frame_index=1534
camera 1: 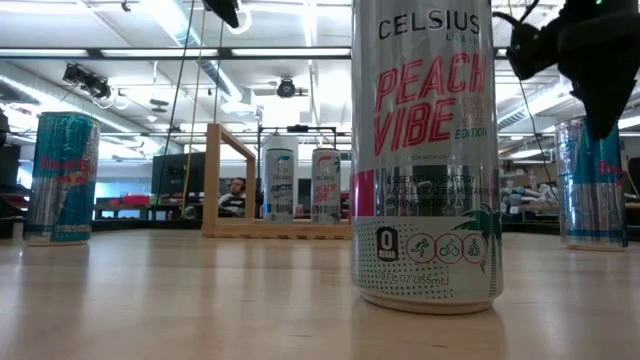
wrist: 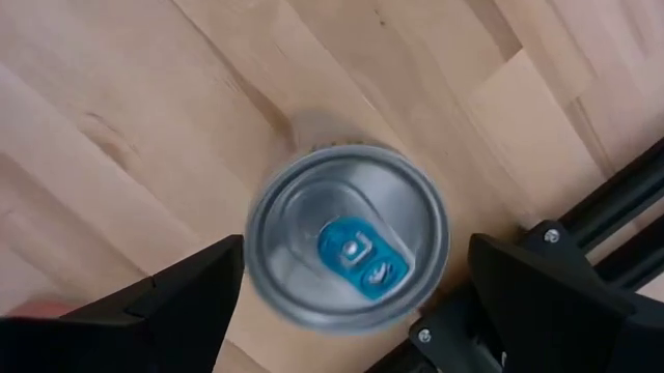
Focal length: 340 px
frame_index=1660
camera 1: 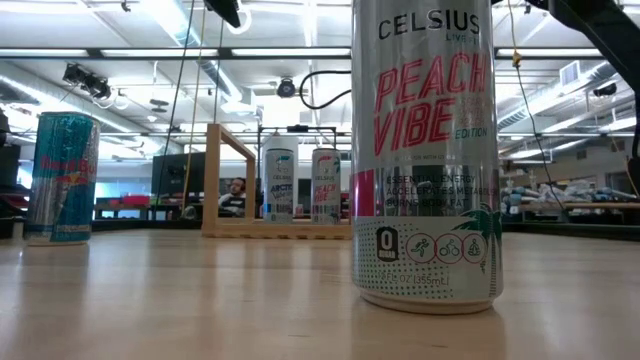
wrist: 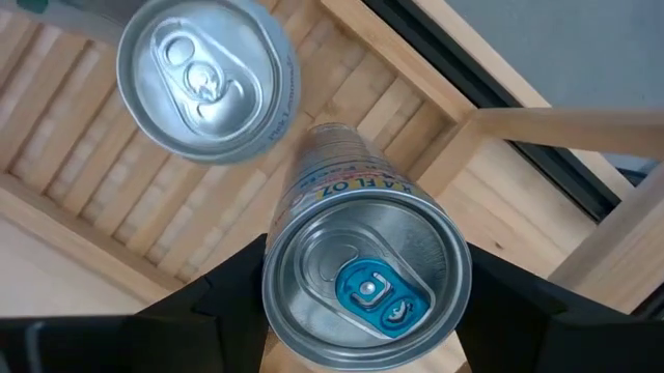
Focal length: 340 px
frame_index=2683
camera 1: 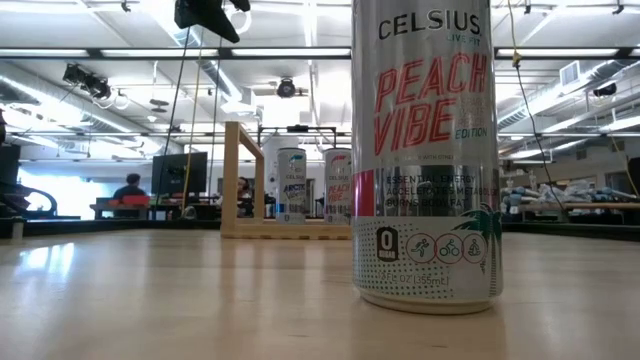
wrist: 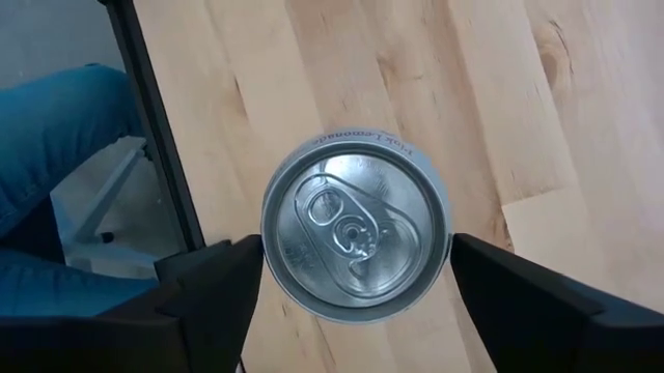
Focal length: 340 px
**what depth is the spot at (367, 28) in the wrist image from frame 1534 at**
Estimated at 19.4 cm.

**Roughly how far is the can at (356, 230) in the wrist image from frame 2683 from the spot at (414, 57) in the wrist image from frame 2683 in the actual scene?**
My estimate is 15.0 cm.

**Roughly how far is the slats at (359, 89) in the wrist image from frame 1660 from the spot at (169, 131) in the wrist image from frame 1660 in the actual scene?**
I'd say 15.1 cm.

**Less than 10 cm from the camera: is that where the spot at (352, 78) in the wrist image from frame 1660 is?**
no

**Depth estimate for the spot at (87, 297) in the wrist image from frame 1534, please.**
It's roughly 22.3 cm from the lens.

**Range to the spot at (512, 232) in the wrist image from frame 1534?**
Looks like 23.8 cm.

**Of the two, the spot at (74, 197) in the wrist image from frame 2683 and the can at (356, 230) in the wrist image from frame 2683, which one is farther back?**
That's the spot at (74, 197) in the wrist image from frame 2683.

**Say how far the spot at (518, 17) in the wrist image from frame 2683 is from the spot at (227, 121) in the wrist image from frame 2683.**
The distance is about 19.1 cm.

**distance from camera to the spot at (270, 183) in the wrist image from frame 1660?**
The depth is 25.0 cm.

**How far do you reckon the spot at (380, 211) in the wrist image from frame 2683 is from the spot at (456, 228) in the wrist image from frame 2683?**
Estimated: 12.7 cm.

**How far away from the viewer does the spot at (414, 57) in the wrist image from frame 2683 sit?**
The spot at (414, 57) in the wrist image from frame 2683 sits about 20.8 cm away.

